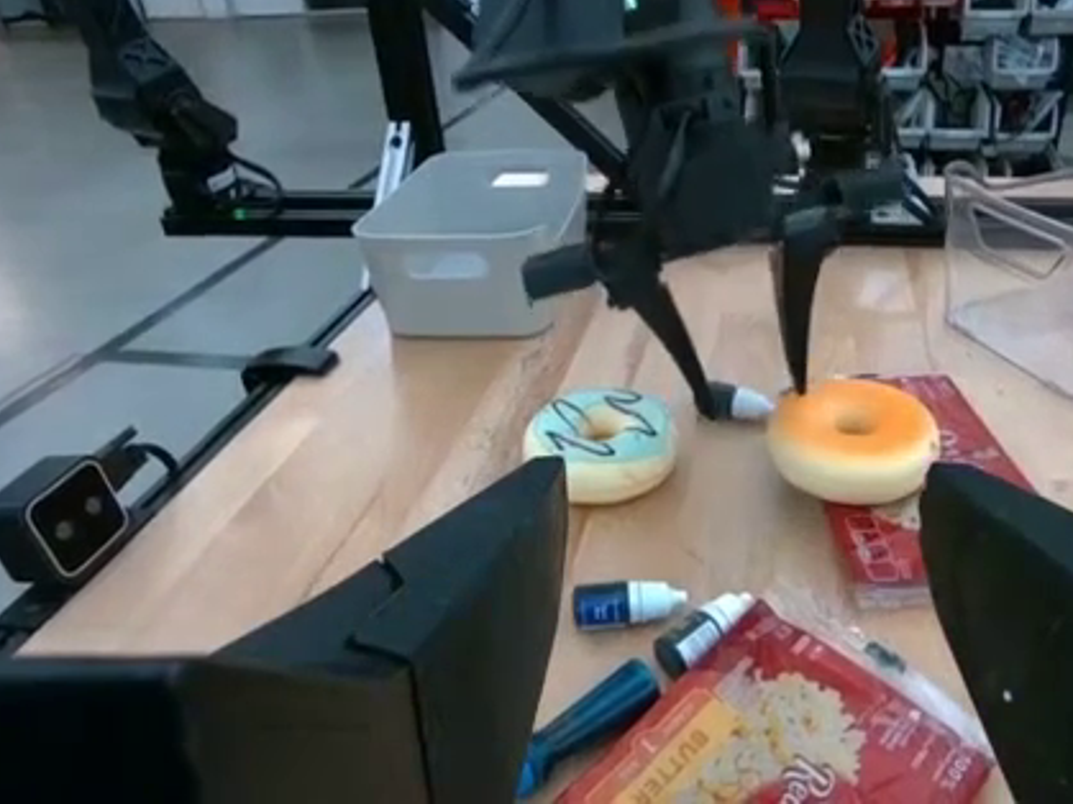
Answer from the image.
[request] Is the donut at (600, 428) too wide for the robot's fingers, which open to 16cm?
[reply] No.
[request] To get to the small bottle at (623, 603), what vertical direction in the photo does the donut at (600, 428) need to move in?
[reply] Down.
